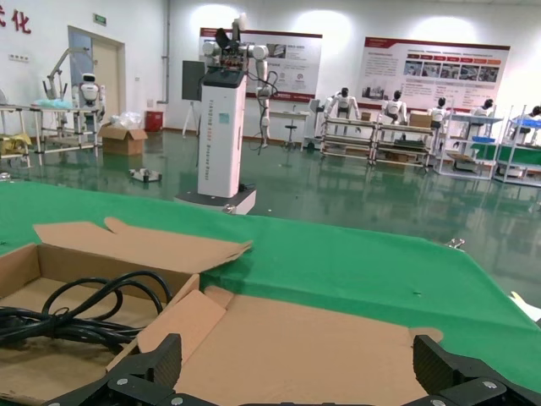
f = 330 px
What's the depth to the spot at pixel (151,207), in meters?
0.81 m
What's the depth to the spot at pixel (502,159), in meters?
5.24 m
What's the depth to the spot at pixel (359,129), in meters?
6.27 m
What's the depth to the spot at pixel (239,251), in meters?
0.55 m
What's the depth to the spot at pixel (446,103), in meters?
6.18 m
What's the depth to the spot at pixel (388,140), in meters?
6.04 m
